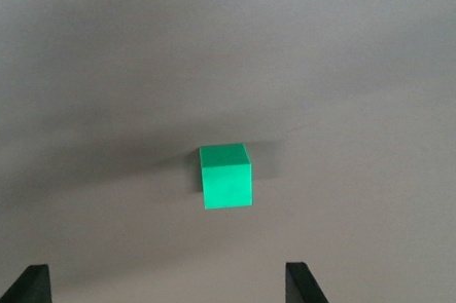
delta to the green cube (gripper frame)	Right by 3.4 cm / up by 1.8 cm / forward by 12.2 cm.
